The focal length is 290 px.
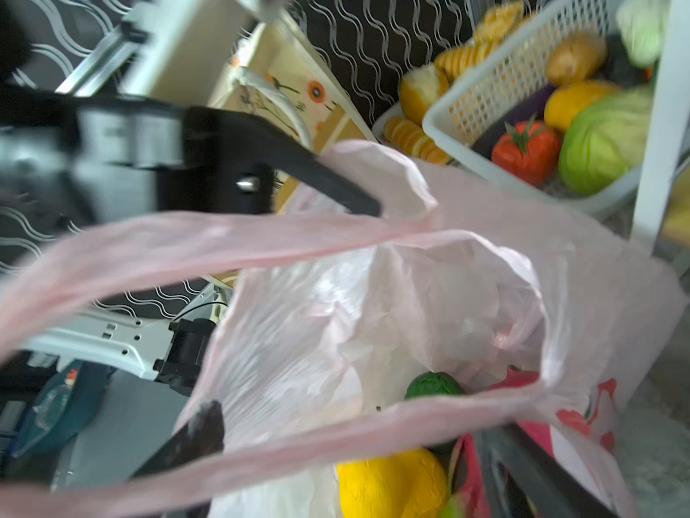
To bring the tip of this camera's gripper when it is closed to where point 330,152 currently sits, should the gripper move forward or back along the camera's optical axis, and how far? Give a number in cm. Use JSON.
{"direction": "forward", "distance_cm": 4.5}

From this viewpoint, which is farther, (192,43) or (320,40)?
(320,40)

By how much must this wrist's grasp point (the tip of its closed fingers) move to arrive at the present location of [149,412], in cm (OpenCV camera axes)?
(-38.8, 23.7, 49.0)

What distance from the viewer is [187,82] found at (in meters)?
0.116

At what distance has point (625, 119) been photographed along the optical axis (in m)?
0.257

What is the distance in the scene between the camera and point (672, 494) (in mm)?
212

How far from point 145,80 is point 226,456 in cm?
12.0

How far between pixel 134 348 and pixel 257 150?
0.347 meters

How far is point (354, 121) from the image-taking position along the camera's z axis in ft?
1.382

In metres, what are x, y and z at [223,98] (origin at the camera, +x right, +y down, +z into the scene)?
(-0.135, -0.168, 0.319)

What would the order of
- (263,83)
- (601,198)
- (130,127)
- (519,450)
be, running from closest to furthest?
(519,450) < (130,127) < (601,198) < (263,83)

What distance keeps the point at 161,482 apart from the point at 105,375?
88.7 centimetres

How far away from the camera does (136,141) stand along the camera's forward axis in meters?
0.097

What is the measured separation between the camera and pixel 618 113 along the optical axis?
0.863 feet

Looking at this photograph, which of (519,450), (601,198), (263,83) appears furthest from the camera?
(263,83)

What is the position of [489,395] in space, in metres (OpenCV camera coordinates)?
(0.044, 0.039, 0.088)

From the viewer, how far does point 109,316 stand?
0.353 metres

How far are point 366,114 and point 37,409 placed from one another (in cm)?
101.1

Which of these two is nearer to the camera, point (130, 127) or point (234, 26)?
point (130, 127)

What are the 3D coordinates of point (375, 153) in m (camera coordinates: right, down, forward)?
(0.015, -0.049, 0.140)

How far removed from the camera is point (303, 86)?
37.6 centimetres

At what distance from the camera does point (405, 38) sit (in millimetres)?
582

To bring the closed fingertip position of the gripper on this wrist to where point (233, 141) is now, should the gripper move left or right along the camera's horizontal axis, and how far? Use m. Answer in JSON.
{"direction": "left", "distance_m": 0.047}

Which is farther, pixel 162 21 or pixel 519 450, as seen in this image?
pixel 162 21

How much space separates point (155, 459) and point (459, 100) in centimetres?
47.3

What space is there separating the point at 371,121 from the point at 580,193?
453 mm

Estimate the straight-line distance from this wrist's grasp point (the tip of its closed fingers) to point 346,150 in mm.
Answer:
108
